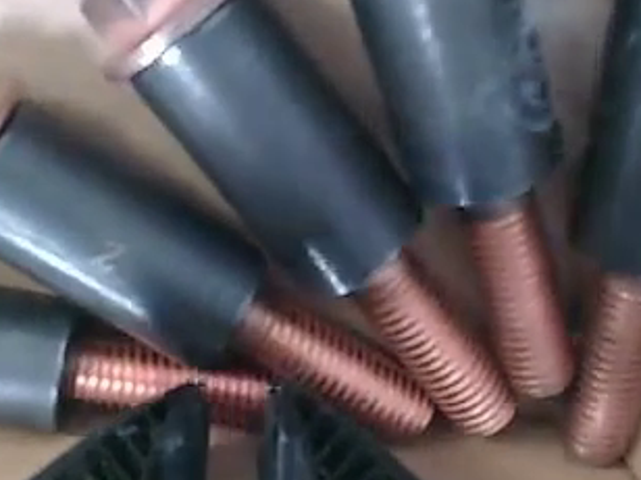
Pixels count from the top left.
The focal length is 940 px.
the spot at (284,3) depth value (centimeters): 11.0
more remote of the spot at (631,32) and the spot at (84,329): spot at (84,329)
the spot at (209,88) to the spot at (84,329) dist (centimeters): 4.2
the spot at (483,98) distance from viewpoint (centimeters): 10.2
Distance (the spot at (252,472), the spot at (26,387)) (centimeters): 3.1
